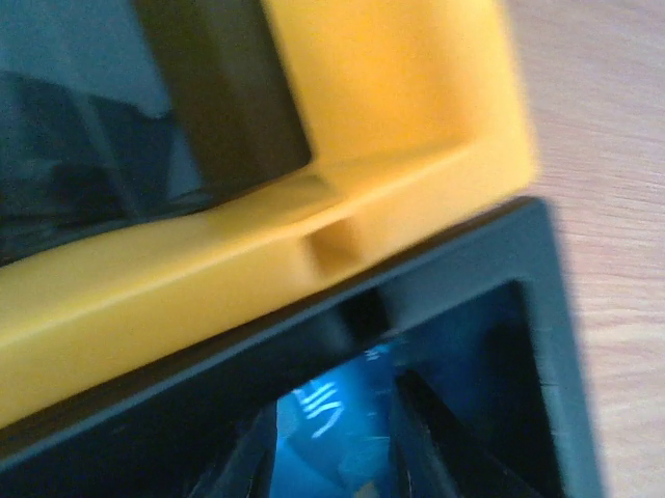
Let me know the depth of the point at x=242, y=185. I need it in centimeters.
The depth is 12.3 centimeters.
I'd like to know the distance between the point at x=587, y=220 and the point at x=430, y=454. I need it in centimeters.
Somewhere around 14.9 centimeters.
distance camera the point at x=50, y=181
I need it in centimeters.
The point at x=50, y=181 sits about 10.8 centimeters away.
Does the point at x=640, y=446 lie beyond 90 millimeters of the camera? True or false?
true
